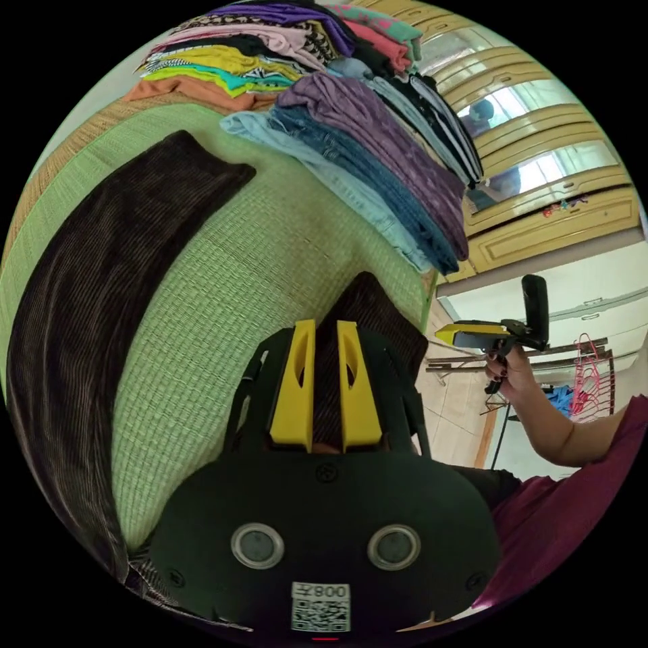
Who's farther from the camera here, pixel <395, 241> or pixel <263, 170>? Pixel <395, 241>.
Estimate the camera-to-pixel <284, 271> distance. 25.7 centimetres.
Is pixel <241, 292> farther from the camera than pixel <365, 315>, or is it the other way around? Pixel <365, 315>.
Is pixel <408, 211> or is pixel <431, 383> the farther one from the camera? Pixel <431, 383>.
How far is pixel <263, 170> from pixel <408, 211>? 27.3 centimetres.
